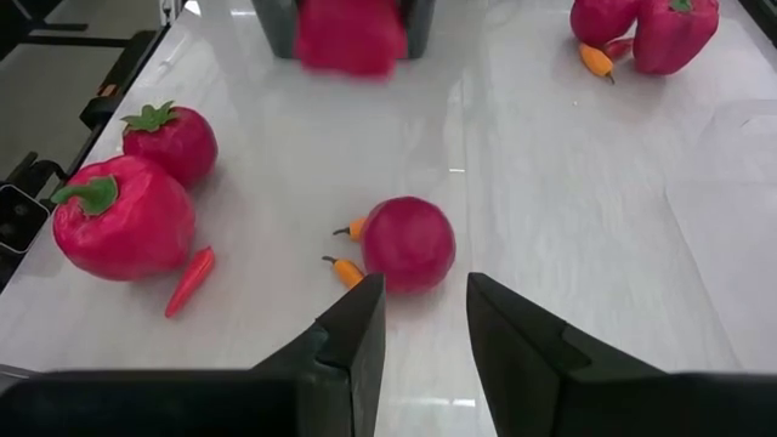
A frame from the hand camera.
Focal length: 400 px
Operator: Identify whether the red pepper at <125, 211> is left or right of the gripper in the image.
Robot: left
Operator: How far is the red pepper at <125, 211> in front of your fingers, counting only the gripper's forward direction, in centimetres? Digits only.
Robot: 13.3
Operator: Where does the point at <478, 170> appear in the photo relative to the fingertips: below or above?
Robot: above
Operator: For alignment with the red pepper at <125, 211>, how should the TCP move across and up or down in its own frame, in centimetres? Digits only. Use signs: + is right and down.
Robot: [-17.6, 2.4]
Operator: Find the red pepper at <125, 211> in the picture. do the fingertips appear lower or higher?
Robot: lower
